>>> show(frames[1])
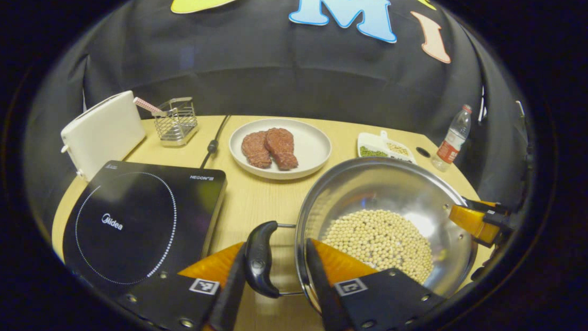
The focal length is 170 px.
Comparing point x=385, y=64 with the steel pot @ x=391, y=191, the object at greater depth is point x=385, y=64.
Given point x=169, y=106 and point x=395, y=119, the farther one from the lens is point x=395, y=119.
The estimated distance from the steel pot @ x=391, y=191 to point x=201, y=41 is 64.0 centimeters.
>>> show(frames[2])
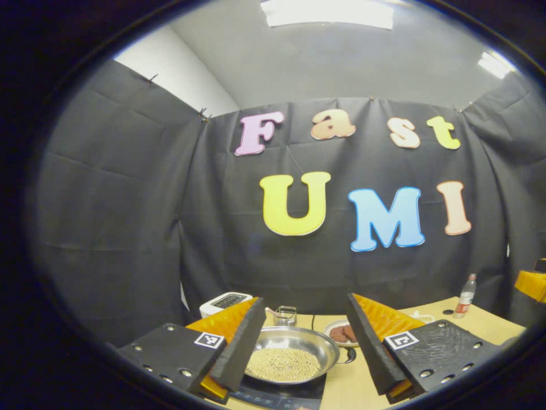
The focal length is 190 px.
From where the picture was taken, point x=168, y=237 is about 87.1 centimeters away.
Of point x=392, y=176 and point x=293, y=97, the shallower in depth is point x=392, y=176.
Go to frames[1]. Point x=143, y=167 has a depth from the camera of 19.4 centimeters.
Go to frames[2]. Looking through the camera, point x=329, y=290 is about 72.6 centimeters away.
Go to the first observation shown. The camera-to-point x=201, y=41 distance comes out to 31.8 centimeters.
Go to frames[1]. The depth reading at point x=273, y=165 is 32.4 centimeters.
